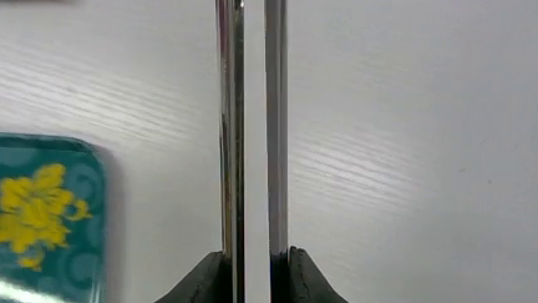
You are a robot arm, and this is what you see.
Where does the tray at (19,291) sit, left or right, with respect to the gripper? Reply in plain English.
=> Measured against the claw, the tray at (19,291) lies left.
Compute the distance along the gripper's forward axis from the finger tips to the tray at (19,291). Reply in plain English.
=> Along where the gripper points, the separation between its tips and the tray at (19,291) is 6.7 centimetres.
